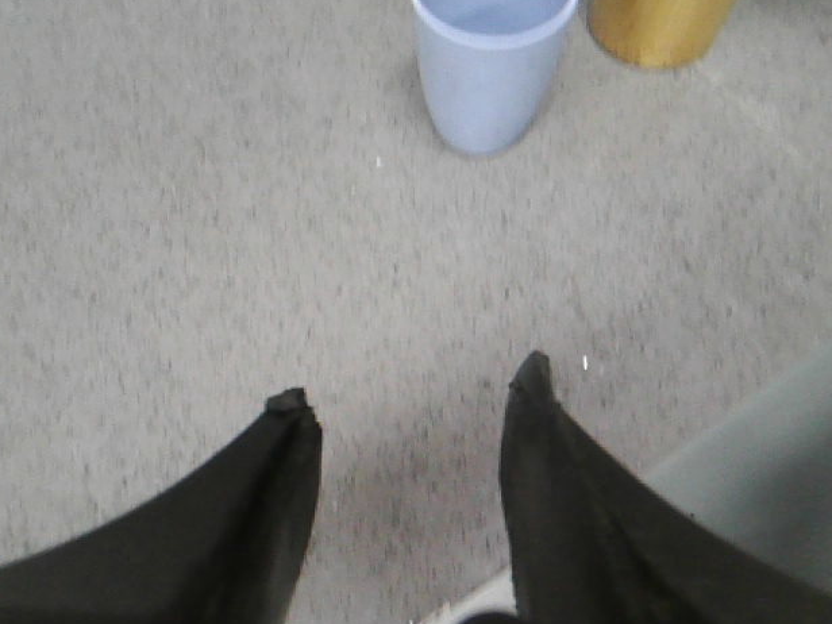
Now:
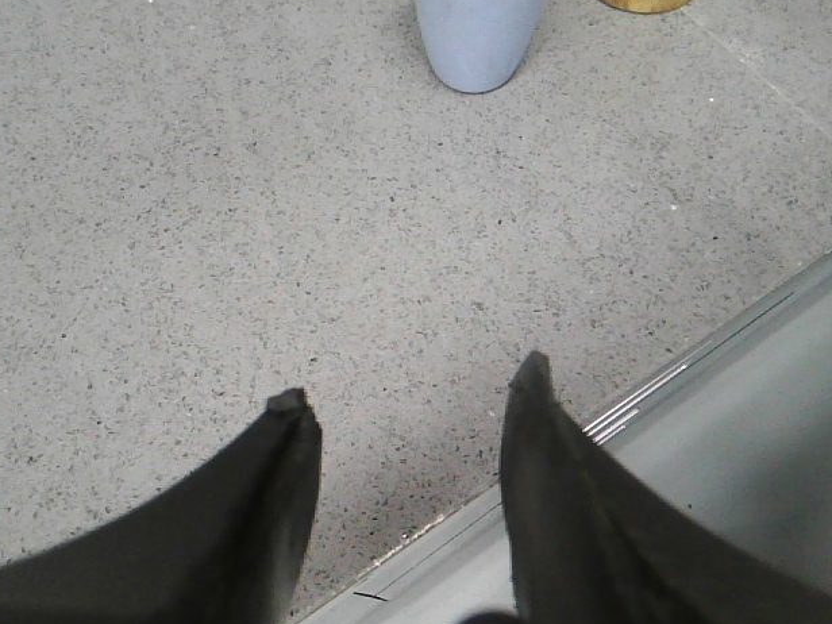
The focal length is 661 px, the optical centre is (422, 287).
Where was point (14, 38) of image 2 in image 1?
[5, 93]
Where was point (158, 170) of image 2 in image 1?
[154, 238]
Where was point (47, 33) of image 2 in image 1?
[40, 87]
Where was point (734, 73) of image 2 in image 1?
[748, 134]
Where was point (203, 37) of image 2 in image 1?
[200, 93]
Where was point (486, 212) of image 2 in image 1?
[493, 285]
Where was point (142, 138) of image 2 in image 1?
[137, 203]
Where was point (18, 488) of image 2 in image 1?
hidden
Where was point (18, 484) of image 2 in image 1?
hidden
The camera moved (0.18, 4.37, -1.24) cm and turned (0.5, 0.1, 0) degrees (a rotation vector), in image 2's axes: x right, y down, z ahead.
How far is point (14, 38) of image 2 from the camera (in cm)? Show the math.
Match in image 1: (5, 93)
Lens distortion: small
Without the rotation = (5, 93) rotated by (-0.5, -0.1, 0) degrees = (4, 99)
Disparity in y = 99 - 38 = 61 px
Pixels from centre = 99 - 287 = -188 px
Depth = (focal length * move down - pixels from centre * move ahead) / disparity = (661 * 4.37 - (-188) * (-1.24)) / 61 = (2888.57 - 233.12) / 61 = 2655.45 / 61 = 43.5 cm
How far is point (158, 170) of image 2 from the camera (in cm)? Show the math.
Match in image 1: (154, 238)
Lens distortion: small
Without the rotation = (154, 238) rotated by (-0.5, -0.1, 0) degrees = (153, 244)
Disparity in y = 244 - 170 = 74 px
Pixels from centre = 244 - 287 = -43 px
Depth = (focal length * move down - pixels from centre * move ahead) / disparity = (661 * 4.37 - (-43) * (-1.24)) / 74 = (2888.57 - 53.32) / 74 = 2835.25 / 74 = 38.3 cm
